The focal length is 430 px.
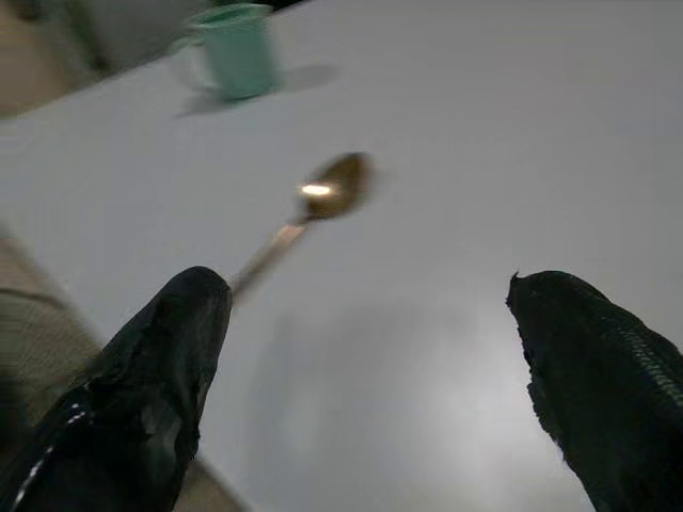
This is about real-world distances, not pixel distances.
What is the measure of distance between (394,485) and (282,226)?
164 mm

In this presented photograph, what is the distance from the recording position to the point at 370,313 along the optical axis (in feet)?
0.691

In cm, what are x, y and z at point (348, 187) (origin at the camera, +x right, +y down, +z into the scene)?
(0.4, -4.2, 28.0)

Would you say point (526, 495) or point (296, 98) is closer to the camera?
point (526, 495)

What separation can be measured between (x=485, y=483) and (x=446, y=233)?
0.433 ft

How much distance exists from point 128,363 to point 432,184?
240 millimetres

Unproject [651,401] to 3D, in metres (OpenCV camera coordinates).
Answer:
(0.045, 0.022, 0.063)

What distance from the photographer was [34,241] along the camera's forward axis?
0.314 m

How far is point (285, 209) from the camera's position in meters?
0.284

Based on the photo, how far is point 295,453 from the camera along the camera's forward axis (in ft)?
0.547

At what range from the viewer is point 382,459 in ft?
0.525

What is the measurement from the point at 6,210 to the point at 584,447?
43.3 centimetres

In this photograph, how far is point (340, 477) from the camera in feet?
0.517

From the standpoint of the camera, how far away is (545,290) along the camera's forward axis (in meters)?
0.087

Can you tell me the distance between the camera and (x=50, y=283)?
27.3 centimetres

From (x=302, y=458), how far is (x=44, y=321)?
178 mm

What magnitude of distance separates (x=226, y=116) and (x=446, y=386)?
0.354 meters

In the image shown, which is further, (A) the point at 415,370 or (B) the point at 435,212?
(B) the point at 435,212

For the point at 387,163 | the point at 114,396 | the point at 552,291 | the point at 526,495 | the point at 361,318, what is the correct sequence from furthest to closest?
the point at 387,163, the point at 361,318, the point at 526,495, the point at 552,291, the point at 114,396

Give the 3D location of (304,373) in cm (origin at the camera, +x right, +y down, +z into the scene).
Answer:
(-1.7, 5.4, 19.2)

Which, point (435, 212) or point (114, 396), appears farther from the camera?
point (435, 212)

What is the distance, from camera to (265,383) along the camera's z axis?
0.191 m

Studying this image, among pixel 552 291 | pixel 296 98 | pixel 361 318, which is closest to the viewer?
pixel 552 291
